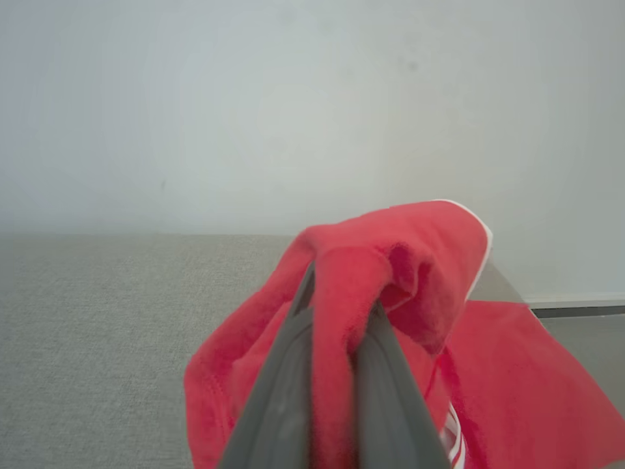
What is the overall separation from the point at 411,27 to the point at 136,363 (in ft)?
1.65

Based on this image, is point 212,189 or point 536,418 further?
point 212,189

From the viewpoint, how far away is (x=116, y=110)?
0.50 meters

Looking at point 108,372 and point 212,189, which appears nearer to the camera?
point 108,372

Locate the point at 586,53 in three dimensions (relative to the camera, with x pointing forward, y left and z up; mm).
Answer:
(442, -409, 275)

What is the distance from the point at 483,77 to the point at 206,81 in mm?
403

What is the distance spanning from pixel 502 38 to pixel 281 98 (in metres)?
0.33

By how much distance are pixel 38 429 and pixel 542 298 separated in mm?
878

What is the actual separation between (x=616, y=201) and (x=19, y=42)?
1013mm

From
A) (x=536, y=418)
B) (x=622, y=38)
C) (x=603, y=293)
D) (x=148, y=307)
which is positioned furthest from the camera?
(x=603, y=293)

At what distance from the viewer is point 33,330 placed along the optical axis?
0.28m

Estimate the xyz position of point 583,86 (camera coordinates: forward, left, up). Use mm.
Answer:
(465, -427, 236)

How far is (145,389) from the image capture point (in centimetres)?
23.3

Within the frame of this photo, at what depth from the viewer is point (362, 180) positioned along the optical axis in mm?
551

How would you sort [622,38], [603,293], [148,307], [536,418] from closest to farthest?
[536,418]
[148,307]
[622,38]
[603,293]

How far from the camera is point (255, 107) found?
49.7 cm

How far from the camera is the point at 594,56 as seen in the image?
44.4cm

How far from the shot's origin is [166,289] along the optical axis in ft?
1.07

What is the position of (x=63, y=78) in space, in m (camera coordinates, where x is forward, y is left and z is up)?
(0.481, 0.343, 0.215)

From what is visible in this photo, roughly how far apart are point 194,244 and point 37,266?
15.6 cm

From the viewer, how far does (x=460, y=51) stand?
45.0 cm

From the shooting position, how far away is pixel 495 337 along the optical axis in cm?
26.8

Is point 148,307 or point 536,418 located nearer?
point 536,418
